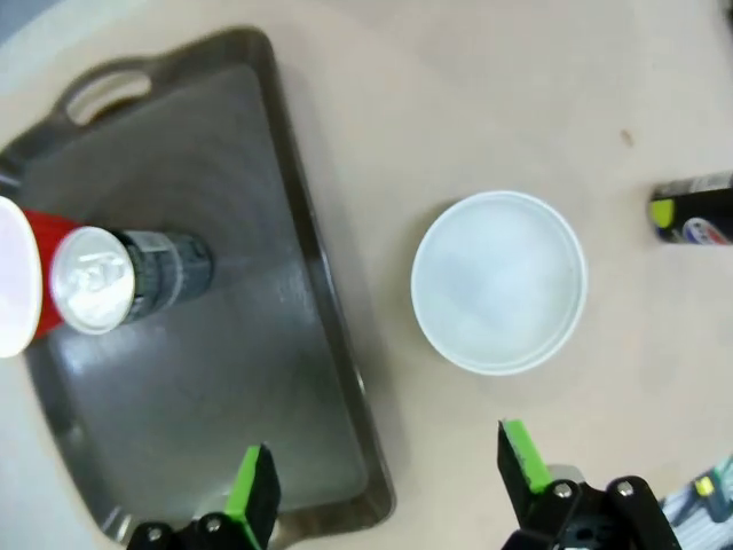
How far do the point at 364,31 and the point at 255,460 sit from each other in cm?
28.1

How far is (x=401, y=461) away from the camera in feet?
0.984

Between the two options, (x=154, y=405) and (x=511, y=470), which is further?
(x=154, y=405)

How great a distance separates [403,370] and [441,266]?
80 millimetres

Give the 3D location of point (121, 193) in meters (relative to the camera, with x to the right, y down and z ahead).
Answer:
(-0.171, -0.066, 0.264)

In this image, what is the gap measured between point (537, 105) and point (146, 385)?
36.1cm

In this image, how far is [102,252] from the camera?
0.515ft

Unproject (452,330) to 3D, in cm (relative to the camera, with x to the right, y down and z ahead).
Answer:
(6.5, 3.2, 27.5)

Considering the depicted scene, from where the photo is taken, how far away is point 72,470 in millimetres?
279

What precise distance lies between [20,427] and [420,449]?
1.182 feet

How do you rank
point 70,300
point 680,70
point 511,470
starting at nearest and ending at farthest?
point 511,470 → point 70,300 → point 680,70

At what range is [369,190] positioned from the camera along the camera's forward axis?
0.912 ft

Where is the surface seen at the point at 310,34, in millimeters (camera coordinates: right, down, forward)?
(-34, -180, 263)

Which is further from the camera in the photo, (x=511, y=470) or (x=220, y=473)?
(x=220, y=473)

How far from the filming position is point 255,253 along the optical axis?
0.917 feet

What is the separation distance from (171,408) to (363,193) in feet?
0.698

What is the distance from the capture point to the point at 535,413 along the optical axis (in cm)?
29.4

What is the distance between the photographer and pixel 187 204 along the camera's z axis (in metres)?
0.272

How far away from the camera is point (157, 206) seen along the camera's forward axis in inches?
10.58

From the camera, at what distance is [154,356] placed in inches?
10.96

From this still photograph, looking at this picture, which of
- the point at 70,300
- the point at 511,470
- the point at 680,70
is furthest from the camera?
the point at 680,70

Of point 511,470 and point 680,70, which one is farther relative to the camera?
point 680,70

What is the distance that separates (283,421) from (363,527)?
109 millimetres
